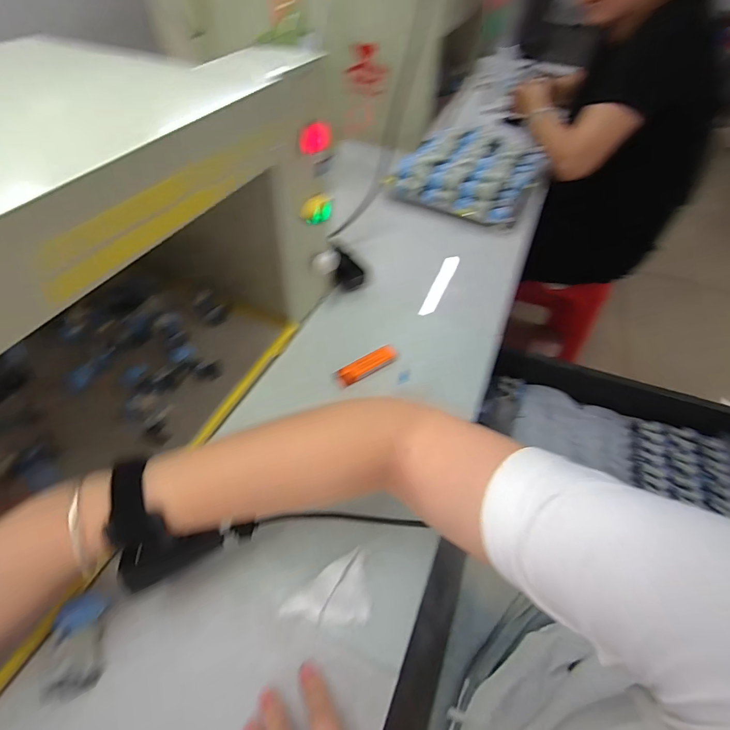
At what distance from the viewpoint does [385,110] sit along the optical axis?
2.767ft

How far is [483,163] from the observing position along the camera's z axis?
76.6cm

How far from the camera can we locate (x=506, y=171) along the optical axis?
0.755 metres

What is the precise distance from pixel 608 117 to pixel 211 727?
1.066 metres

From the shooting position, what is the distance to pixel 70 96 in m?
0.416

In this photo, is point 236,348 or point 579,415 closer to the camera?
point 236,348

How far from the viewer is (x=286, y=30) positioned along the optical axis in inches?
24.97

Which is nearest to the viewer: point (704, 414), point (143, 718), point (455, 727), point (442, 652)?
point (143, 718)

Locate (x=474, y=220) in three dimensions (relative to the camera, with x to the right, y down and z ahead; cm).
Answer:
(19.5, -25.6, 69.7)

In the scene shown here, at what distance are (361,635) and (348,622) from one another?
1.3cm

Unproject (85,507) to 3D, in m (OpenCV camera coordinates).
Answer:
(-0.177, 0.091, 0.249)

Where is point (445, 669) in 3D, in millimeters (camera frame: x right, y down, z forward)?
(88, 331, 428)

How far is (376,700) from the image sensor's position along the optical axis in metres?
0.289

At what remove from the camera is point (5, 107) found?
38.3 centimetres

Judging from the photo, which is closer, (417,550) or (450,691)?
(417,550)

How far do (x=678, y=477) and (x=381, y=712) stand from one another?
2.614 feet

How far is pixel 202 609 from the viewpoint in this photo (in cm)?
32.3

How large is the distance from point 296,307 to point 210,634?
348 millimetres

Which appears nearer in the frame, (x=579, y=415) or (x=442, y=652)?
(x=442, y=652)

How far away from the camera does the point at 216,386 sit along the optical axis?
1.522ft

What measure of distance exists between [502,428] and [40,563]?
775 millimetres

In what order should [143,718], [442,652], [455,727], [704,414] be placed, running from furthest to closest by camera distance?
[704,414] → [442,652] → [455,727] → [143,718]

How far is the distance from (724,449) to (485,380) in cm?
69.0
